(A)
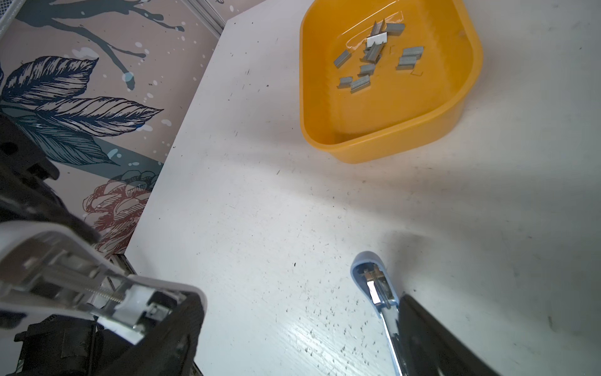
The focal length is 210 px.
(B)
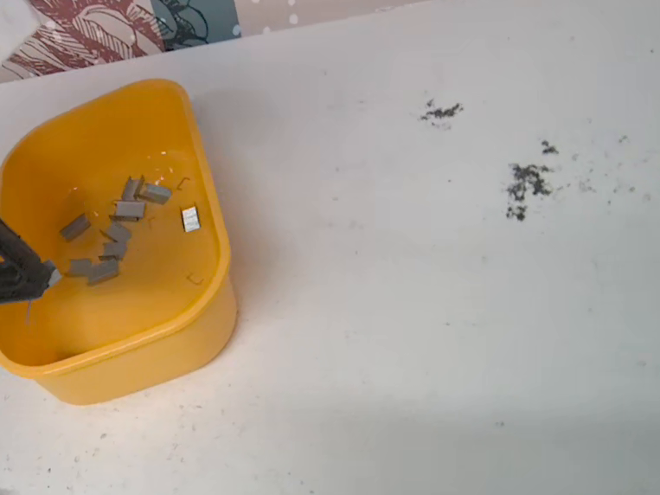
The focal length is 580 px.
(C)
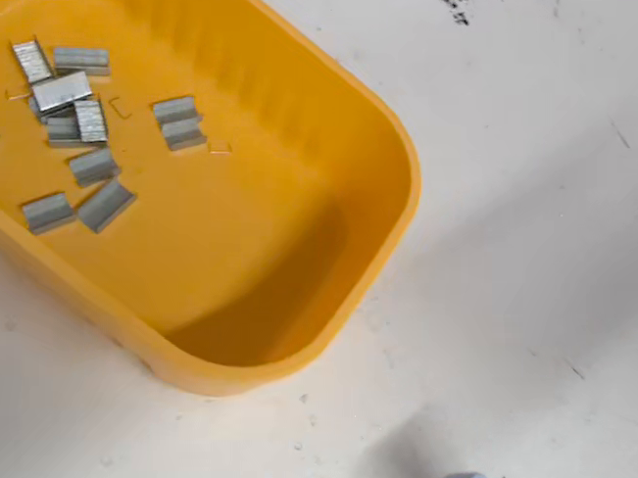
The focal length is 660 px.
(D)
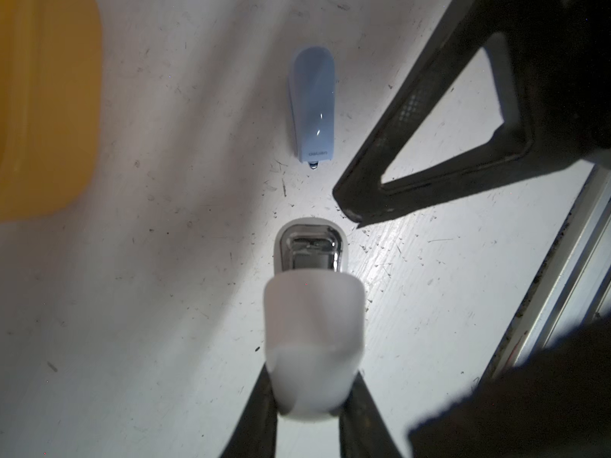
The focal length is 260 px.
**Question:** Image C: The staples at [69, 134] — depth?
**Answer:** 13.5 inches

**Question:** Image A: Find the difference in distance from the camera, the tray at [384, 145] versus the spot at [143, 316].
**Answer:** 4.7 inches

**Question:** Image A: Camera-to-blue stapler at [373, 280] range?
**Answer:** 7.0 inches

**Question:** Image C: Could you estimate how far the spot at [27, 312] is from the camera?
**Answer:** 12.0 inches

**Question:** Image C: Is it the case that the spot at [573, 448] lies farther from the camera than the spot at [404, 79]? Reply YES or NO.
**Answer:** NO

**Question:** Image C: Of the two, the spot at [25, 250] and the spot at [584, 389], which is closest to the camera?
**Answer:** The spot at [25, 250]

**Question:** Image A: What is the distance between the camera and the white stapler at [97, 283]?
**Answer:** 3.1 inches

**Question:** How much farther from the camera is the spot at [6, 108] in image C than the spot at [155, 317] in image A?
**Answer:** 10.1 inches

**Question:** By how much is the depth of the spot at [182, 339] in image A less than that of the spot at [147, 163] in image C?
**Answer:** 10.7 inches

